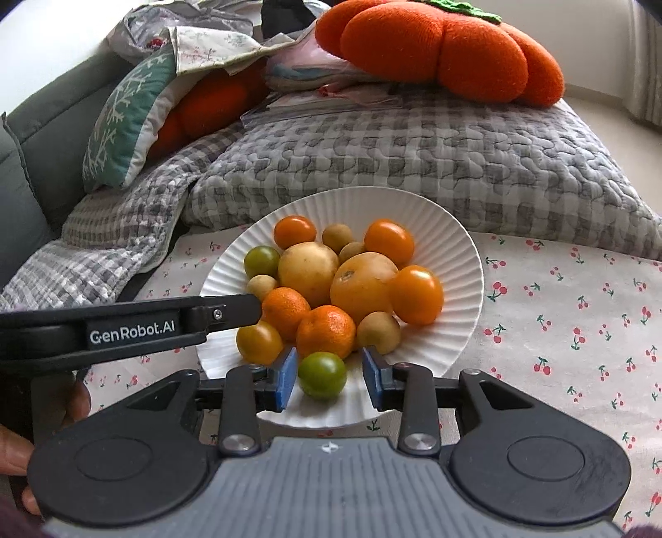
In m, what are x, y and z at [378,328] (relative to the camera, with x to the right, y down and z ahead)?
(0.029, 0.028, 0.176)

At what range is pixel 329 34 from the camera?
1.060 feet

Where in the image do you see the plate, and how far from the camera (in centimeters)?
(463, 264), 19.1 centimeters

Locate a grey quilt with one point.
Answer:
[413, 157]

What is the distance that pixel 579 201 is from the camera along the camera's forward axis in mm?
198

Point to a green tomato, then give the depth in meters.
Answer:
[322, 375], 0.151 meters

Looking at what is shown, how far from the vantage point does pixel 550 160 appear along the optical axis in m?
0.212

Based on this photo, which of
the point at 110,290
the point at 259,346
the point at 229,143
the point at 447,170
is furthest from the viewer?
the point at 229,143

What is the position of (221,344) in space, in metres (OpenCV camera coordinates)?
(-0.077, 0.046, 0.208)

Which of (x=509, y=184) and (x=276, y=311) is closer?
(x=276, y=311)

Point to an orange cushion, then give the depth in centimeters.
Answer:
[438, 45], 24.6 centimeters

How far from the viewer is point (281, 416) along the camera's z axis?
15.5 centimetres

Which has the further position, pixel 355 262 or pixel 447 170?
pixel 447 170

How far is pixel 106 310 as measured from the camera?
0.259ft

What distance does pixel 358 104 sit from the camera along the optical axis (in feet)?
1.195

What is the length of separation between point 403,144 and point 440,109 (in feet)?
0.295

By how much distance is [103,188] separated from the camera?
555 millimetres

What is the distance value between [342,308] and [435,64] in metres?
0.287

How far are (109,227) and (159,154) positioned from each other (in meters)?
0.162

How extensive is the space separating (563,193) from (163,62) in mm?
604

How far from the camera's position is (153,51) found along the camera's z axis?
1.817ft

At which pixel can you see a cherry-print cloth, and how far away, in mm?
(571, 314), 179 mm
